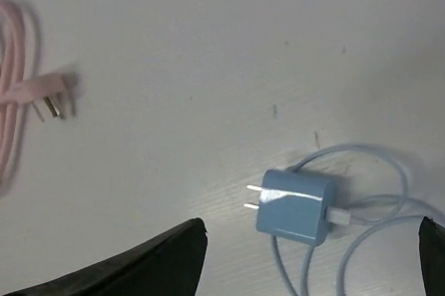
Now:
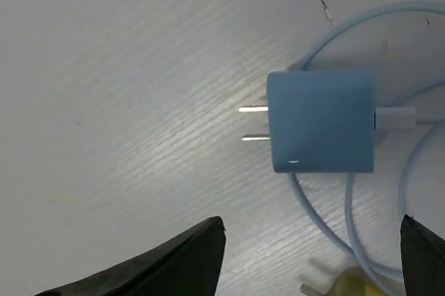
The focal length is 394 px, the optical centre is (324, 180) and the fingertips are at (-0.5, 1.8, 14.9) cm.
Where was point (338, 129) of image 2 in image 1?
[299, 213]
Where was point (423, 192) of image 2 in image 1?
[355, 274]
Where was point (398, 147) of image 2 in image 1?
[342, 237]
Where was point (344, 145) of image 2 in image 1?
[301, 224]
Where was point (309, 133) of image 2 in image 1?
[282, 211]
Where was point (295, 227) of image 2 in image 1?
[269, 276]
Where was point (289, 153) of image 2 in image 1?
[268, 221]
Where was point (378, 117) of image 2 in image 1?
[328, 212]
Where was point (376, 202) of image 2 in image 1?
[324, 273]
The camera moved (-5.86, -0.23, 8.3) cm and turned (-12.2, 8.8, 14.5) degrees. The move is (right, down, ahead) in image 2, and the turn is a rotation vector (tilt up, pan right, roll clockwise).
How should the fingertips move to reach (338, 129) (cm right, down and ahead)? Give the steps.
Match in image 1: (299, 213)
Lens distortion: small
Corrected for the turn = (299, 213) rotated by (12.2, -8.8, -14.5) degrees = (236, 142)
Shift in x = 236 − 338 = -102 px
Pixels from centre = 236 − 324 = -88 px
Depth = (focal length × move right − pixels from centre × move ahead) ÷ shift = (394 × (-5.86) − (-88) × 8.3) ÷ (-102) = (-2308.84 − (-730.4)) ÷ (-102) = -1578.44 ÷ (-102) = 15.5 cm
Right of the camera = (x − centre x) × depth ÷ focal length = (338 − 324) × 15.5 ÷ 394 = 0.6 cm
Down from the camera = (y − centre y) × depth ÷ focal length = (129 − 180) × 15.5 ÷ 394 = -2.0 cm
From the fingertips = (right, down, depth) − fingertips = (0.6, -2.0, 15.5) − (-0.5, 1.8, 14.9) = (1.1, -3.8, 0.6) cm
Between the fingers? no
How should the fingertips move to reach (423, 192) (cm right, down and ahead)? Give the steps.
Match in image 1: (355, 274)
Lens distortion: small
Corrected for the turn = (355, 274) rotated by (12.2, -8.8, -14.5) degrees = (306, 186)
Shift in x = 306 − 423 = -117 px
Pixels from centre = 306 − 324 = -18 px
Depth = (focal length × move right − pixels from centre × move ahead) ÷ shift = (394 × (-5.86) − (-18) × 8.3) ÷ (-117) = (-2308.84 − (-149.4)) ÷ (-117) = -2159.44 ÷ (-117) = 18.5 cm
Right of the camera = (x − centre x) × depth ÷ focal length = (423 − 324) × 18.5 ÷ 394 = 4.6 cm
Down from the camera = (y − centre y) × depth ÷ focal length = (192 − 180) × 18.5 ÷ 394 = 0.6 cm
From the fingertips = (right, down, depth) − fingertips = (4.6, 0.6, 18.5) − (-0.5, 1.8, 14.9) = (5.1, -1.2, 3.6) cm
Between the fingers? no
